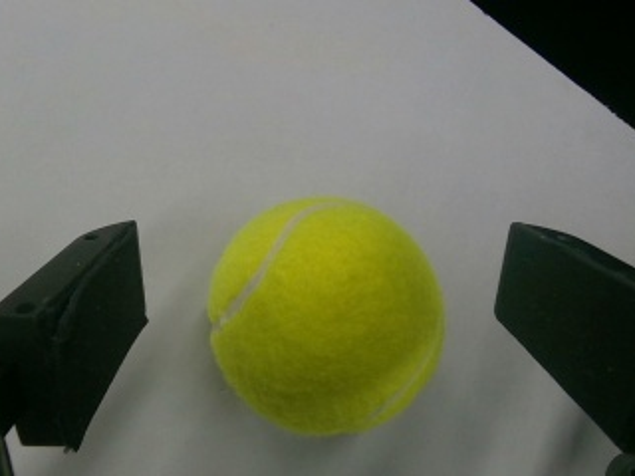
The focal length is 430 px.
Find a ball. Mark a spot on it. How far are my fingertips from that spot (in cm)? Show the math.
Where the fingertips would meet: at (315, 262), depth: about 11.2 cm
Ball: at (328, 316), depth: about 9.5 cm
Ahead = object depth - fingertip depth = 9.5 - 11.2 = -1.7 cm
Right of the fingertips: about 0.1 cm
Down from the fingertips: about 1.1 cm
Straight-line distance = sqrt(ahead^2 + right^2 + down^2) = sqrt((-1.7)^2 + 0.1^2 + 1.1^2) = 2.0 cm
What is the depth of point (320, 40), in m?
0.21
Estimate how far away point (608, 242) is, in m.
0.22
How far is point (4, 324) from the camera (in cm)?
6.4
